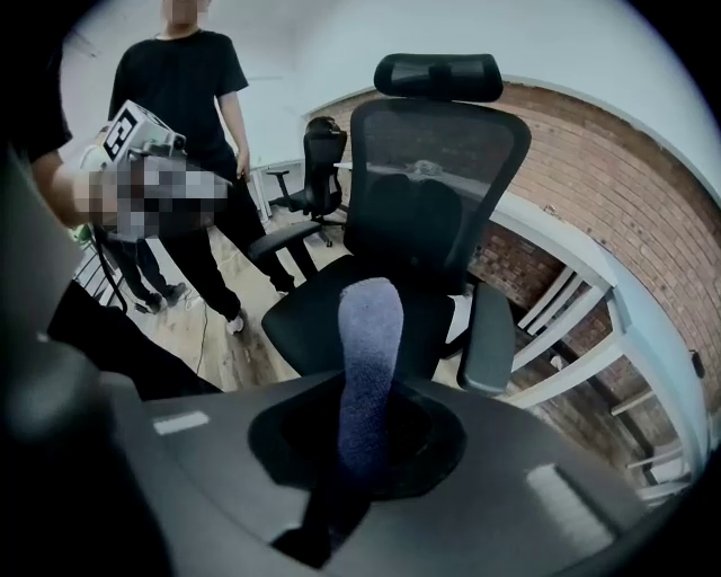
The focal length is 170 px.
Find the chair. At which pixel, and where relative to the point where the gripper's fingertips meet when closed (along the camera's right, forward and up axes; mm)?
(434, 214), offset (202, 325, 258)

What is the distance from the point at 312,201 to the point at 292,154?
5.800 ft

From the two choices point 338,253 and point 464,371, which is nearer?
point 464,371

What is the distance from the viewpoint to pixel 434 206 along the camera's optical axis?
0.422 meters

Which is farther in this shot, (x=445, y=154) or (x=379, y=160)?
(x=379, y=160)

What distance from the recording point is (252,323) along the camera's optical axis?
976mm

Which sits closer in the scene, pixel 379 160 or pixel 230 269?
pixel 379 160

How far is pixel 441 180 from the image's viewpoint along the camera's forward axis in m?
0.384

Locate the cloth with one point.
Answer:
(368,349)

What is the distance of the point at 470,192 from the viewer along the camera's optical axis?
0.354 meters

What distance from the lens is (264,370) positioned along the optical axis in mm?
782

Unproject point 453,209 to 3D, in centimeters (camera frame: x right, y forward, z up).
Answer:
(23.7, 39.6, 21.0)

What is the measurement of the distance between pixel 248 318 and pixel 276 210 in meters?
2.090

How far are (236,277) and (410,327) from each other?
1513 millimetres

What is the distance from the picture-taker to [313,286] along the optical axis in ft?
1.836

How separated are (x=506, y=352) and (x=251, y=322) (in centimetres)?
123.8

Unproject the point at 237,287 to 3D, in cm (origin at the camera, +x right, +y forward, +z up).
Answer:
(-103.7, 119.7, 0.2)

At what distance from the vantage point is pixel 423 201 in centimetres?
43.3

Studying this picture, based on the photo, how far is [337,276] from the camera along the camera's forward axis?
1.981 feet
